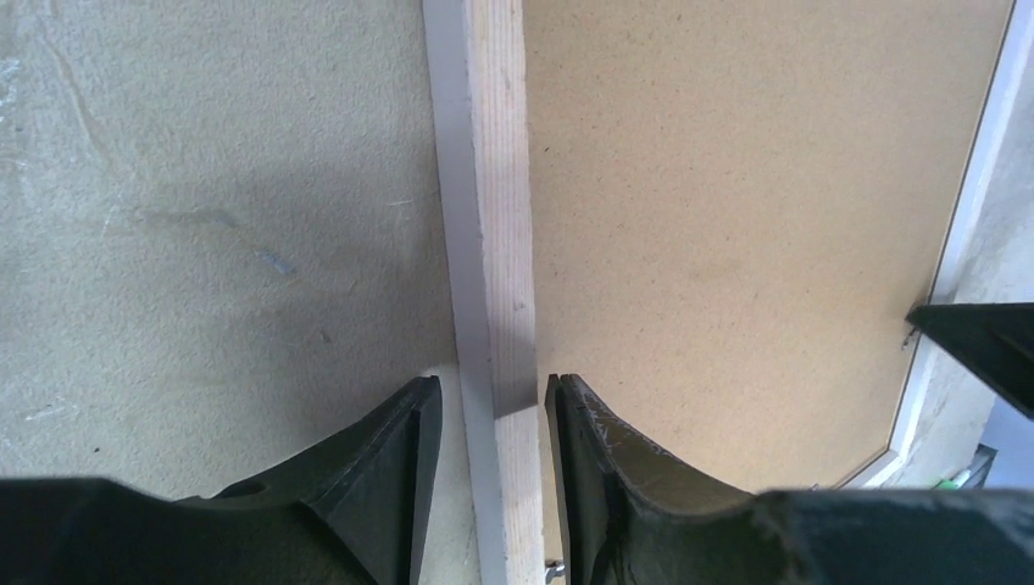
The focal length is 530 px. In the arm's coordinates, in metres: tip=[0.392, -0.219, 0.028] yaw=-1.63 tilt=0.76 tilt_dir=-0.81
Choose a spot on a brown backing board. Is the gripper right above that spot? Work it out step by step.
Brown backing board: pixel (751, 127)
Going straight down, the gripper lands at: (497, 386)
Gap right in the picture ~ 0.109 m
Gap up in the picture ~ 0.071 m
Picture right, in the arm's axes = (cos(yaw), sin(yaw)) = (cos(-1.63), sin(-1.63)) = (-0.059, -0.998)
Picture up, in the arm's axes = (-sin(yaw), cos(yaw)) = (0.998, -0.059)
Move = gap right * picture right + gap up * picture up = 0.109 * (-0.059, -0.998) + 0.071 * (0.998, -0.059) = (0.064, -0.113) m
Goal = tip + move = (0.392, -0.219) + (0.064, -0.113) = (0.456, -0.332) m
Distance to move = sqrt(0.064**2 + (-0.113)**2) = 0.130 m
Lined up (within 0.02 m)? 0.130 >= 0.02, so no
